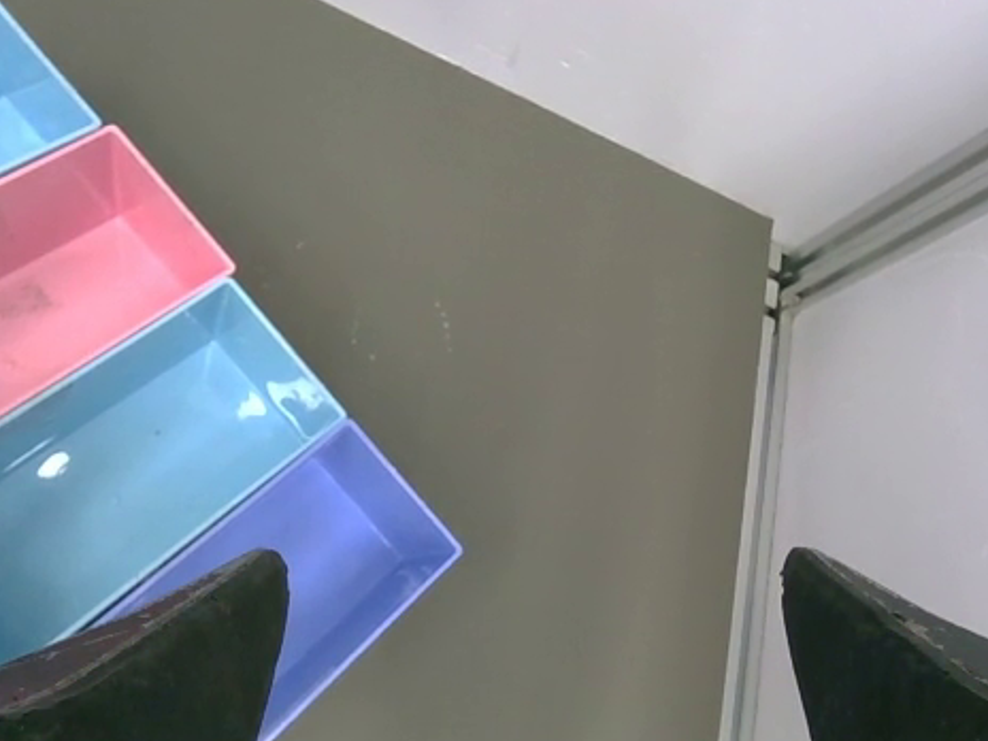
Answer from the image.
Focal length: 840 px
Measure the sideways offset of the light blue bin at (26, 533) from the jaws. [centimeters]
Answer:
left by 21.4 centimeters
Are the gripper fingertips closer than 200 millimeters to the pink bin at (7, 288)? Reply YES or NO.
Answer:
NO
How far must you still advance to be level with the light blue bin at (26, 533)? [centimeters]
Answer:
about 11.6 centimeters
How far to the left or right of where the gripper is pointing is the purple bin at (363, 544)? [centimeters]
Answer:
left by 8.8 centimeters
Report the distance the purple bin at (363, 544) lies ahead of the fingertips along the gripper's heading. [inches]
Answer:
about 5.8 inches
